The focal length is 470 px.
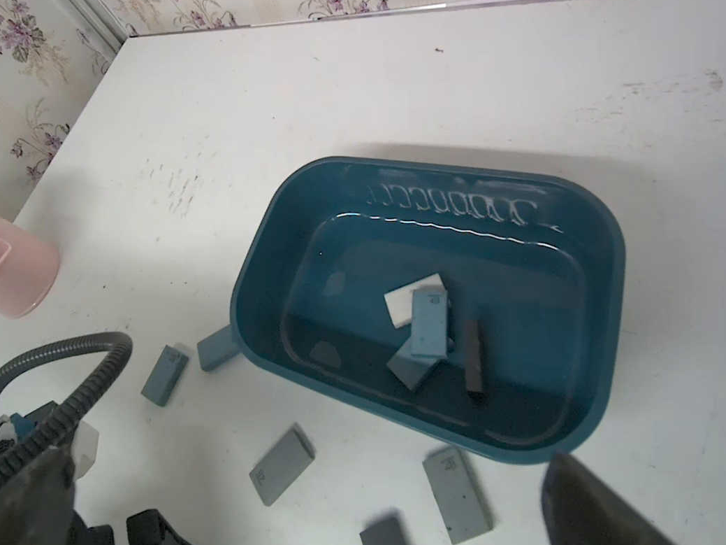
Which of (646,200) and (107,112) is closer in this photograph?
(646,200)

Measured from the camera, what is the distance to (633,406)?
32.0 centimetres

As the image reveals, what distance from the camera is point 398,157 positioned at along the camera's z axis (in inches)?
17.40

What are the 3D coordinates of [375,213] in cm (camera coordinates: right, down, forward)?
(0.9, -5.0, 41.6)

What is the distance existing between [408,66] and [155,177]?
31.8cm

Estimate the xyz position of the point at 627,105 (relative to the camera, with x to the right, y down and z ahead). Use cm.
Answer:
(20.8, -12.7, 39.8)

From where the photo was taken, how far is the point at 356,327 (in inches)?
15.14

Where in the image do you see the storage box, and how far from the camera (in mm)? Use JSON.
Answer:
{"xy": [253, 260], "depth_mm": 365}

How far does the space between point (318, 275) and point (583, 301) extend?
198 millimetres

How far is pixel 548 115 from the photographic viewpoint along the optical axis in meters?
0.41

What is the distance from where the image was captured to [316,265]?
417mm

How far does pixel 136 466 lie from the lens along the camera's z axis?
397 millimetres

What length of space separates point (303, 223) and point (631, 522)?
0.35 metres

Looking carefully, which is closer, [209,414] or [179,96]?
[209,414]

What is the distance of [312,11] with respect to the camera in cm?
58.4

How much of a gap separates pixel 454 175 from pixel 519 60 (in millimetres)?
179

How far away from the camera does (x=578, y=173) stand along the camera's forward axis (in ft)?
1.27

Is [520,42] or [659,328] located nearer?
[659,328]
